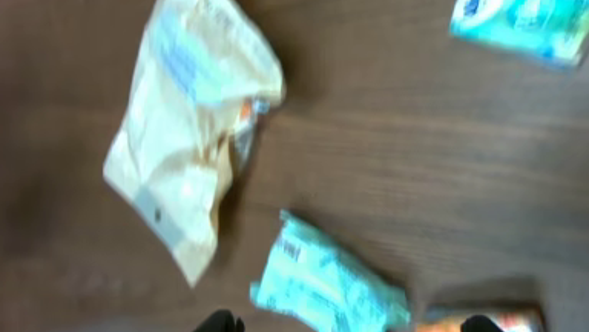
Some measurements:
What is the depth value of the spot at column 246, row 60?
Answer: 13.0 inches
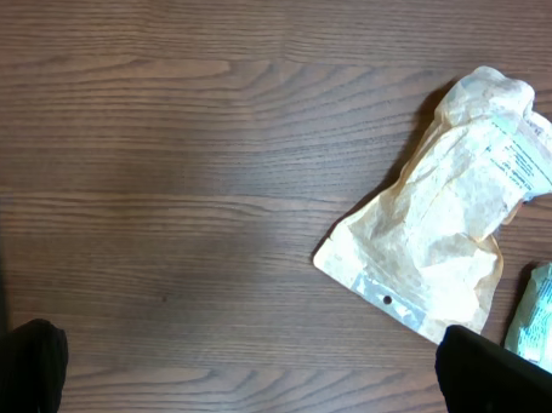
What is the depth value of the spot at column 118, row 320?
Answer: 14.0 inches
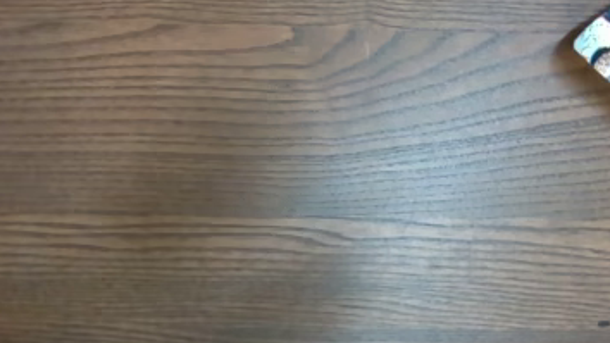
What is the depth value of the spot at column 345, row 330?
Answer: 14.0 inches
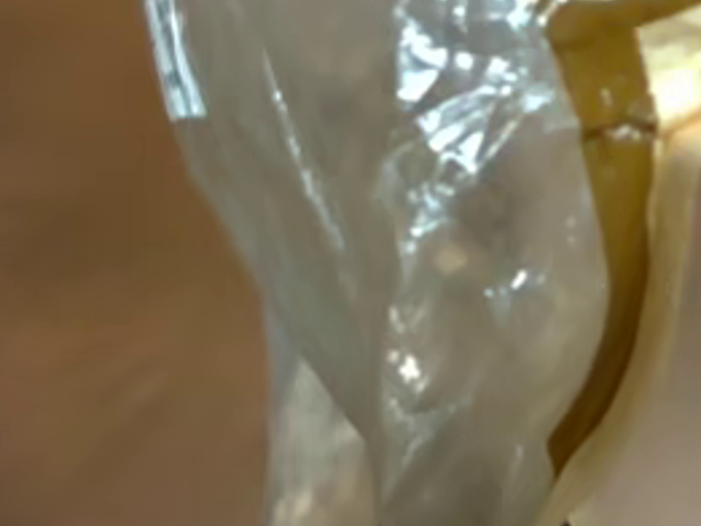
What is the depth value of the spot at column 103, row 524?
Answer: 18.4 inches
